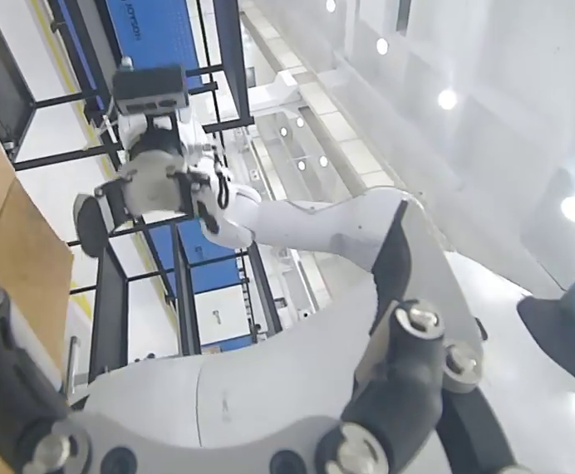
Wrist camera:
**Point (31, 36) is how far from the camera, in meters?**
~2.14 m

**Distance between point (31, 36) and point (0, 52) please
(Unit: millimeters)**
~1572 mm

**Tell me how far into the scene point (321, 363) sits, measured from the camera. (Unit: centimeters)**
~53 cm

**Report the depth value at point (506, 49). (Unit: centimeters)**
~426 cm

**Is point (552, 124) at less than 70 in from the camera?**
no

